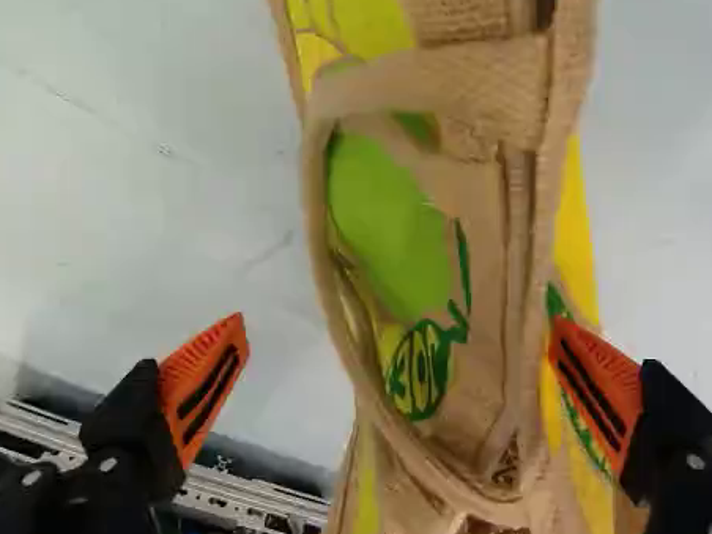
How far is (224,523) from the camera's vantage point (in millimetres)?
512

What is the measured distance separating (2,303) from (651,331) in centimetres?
78.6

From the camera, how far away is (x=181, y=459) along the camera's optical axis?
135 millimetres

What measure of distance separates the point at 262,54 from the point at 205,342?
273mm

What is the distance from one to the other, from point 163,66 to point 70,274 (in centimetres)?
26.3

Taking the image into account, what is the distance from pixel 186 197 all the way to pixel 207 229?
0.123ft

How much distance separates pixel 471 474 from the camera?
0.473 feet

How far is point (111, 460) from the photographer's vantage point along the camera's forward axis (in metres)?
0.114

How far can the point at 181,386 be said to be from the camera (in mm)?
139

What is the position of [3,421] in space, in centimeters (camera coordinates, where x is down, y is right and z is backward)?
(17.3, -39.4, -47.1)

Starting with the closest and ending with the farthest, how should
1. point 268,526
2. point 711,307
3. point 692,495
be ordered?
1. point 692,495
2. point 711,307
3. point 268,526

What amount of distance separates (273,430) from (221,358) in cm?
46.0

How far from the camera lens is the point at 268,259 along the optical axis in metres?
0.430

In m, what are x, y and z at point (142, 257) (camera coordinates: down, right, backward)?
(-0.012, -0.230, -0.439)

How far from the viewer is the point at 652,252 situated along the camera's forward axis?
390 mm

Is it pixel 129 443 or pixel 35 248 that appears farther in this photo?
pixel 35 248

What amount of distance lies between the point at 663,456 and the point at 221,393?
157 millimetres

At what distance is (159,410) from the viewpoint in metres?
0.129

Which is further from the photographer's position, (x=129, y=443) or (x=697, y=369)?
(x=697, y=369)

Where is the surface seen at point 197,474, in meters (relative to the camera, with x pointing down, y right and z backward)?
(0.264, -0.199, -0.520)

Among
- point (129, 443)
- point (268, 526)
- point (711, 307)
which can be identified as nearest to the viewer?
point (129, 443)

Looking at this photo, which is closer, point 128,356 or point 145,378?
point 145,378

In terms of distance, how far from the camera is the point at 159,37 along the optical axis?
32.8cm
